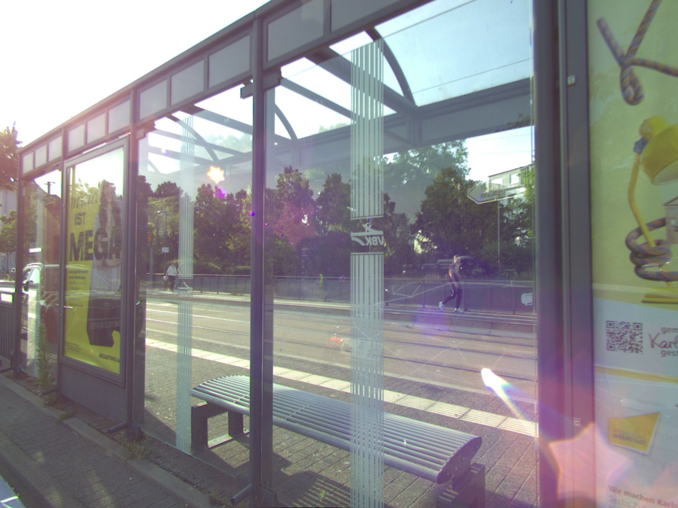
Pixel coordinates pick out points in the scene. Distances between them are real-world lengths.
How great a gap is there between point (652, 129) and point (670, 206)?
21 cm

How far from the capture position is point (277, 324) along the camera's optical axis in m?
11.9

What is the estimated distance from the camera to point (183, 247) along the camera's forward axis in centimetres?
261

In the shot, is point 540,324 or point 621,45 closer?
point 621,45

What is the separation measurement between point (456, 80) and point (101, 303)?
20972 mm

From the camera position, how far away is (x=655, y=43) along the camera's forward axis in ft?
3.99

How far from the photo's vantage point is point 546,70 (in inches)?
56.4

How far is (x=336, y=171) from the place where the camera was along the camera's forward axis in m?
1.81

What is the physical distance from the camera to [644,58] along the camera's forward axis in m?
1.28

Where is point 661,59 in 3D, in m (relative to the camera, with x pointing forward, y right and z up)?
(1.19, 0.85, 0.51)

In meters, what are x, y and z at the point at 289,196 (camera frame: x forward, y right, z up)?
(18.15, -2.16, 2.43)

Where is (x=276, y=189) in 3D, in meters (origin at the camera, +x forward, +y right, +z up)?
(2.20, -0.33, 0.33)

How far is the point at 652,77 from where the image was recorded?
3.90ft

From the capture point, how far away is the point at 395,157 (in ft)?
5.63

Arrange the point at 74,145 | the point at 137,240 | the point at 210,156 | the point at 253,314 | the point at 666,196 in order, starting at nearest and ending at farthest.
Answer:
the point at 666,196
the point at 137,240
the point at 74,145
the point at 210,156
the point at 253,314

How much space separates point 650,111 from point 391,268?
28.0 m

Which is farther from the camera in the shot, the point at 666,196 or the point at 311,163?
the point at 311,163

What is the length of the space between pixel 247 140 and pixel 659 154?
161 cm

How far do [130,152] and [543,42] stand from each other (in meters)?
2.70

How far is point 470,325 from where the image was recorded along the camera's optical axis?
35.1 ft

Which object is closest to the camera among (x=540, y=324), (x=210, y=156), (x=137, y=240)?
(x=137, y=240)

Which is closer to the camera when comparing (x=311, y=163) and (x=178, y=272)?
(x=178, y=272)

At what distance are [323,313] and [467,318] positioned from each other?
15.1 ft
